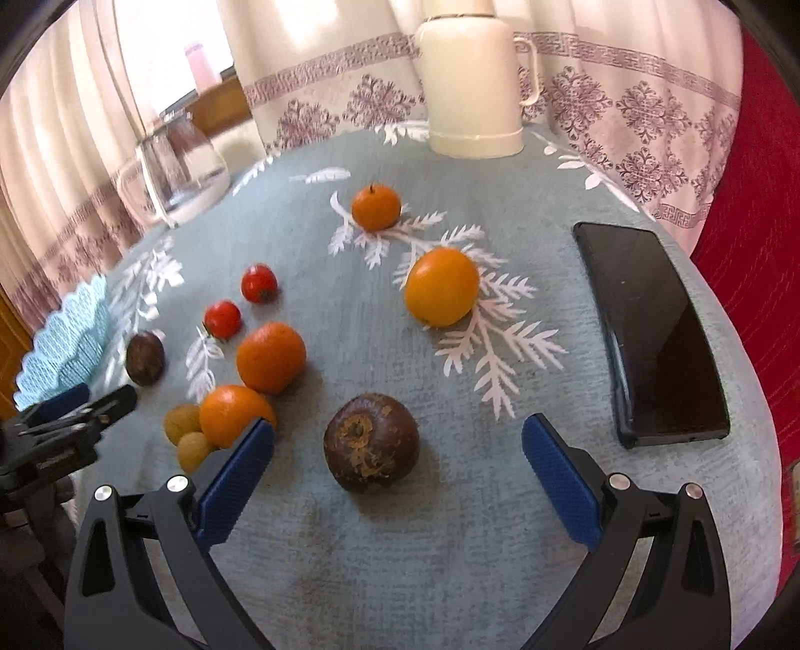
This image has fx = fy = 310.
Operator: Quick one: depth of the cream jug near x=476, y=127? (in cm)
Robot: Approximately 28.7 cm.
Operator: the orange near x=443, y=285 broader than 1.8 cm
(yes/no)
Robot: yes
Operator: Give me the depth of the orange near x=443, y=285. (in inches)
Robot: Estimated at 5.8 in.
